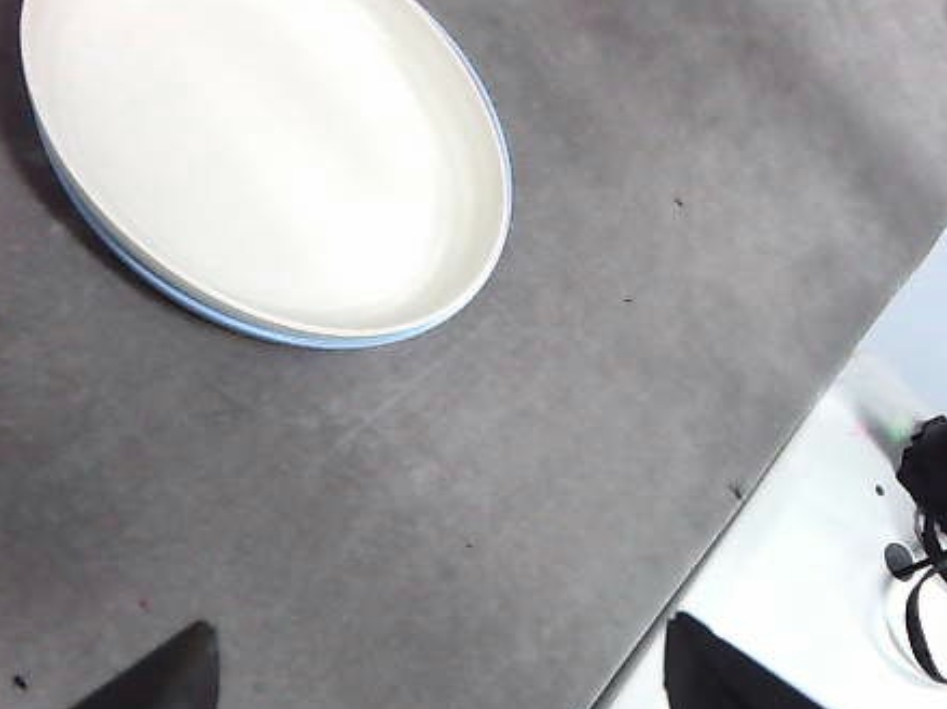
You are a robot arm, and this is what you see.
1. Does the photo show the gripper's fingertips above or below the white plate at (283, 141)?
Below
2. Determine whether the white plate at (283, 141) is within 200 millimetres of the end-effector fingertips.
No
